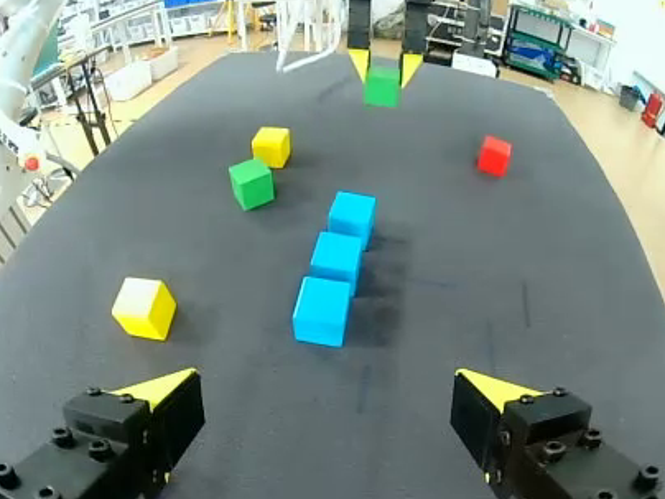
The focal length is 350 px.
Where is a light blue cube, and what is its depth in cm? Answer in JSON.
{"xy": [320, 315], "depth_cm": 19.6}
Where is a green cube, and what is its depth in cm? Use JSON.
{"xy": [251, 175], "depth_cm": 28.2}
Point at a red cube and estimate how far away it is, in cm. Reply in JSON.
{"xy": [496, 153], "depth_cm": 33.0}
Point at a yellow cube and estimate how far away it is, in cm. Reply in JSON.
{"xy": [144, 307], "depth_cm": 19.1}
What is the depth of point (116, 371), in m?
0.190
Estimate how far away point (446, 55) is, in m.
2.785
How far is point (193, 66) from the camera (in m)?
2.801
